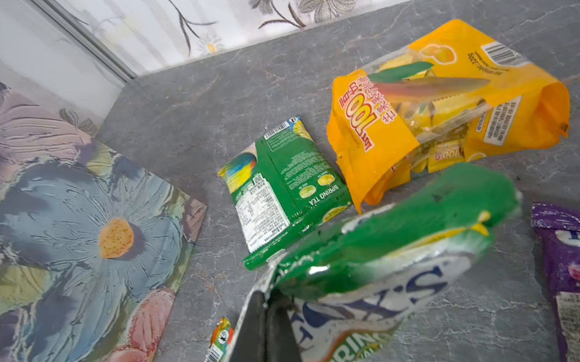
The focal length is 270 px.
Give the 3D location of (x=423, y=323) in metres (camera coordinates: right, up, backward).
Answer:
(0.105, -0.105, -0.240)

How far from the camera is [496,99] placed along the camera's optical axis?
0.196 m

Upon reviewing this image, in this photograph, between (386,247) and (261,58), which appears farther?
(261,58)

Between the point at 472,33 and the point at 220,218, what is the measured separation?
0.336 meters

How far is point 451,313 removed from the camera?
0.772ft

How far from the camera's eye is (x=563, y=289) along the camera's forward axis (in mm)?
204

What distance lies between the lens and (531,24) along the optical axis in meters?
0.304

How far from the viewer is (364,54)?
0.380 meters

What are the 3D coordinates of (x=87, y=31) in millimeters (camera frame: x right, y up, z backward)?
(-512, 354, -603)

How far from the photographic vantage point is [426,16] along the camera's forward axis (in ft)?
1.190

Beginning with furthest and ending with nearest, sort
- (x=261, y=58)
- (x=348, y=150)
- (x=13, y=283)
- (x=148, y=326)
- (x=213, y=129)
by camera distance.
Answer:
(x=261, y=58) > (x=213, y=129) > (x=148, y=326) > (x=348, y=150) > (x=13, y=283)

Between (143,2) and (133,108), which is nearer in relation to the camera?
(143,2)

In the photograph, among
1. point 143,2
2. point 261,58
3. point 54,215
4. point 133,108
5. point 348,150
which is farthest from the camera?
point 133,108

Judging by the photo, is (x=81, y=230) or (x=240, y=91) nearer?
(x=81, y=230)

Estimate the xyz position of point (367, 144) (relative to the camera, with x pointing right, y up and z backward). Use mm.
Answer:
(67, 31, -241)

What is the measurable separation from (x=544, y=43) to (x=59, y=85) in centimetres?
87.3

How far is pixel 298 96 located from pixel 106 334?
349 mm

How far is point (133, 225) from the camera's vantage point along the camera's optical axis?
0.877 feet

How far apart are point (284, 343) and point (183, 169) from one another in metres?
0.406

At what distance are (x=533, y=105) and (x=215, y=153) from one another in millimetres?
364

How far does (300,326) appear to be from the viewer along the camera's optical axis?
0.297 feet

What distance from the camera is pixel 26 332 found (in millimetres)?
193

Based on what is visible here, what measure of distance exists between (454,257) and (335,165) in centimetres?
25.3
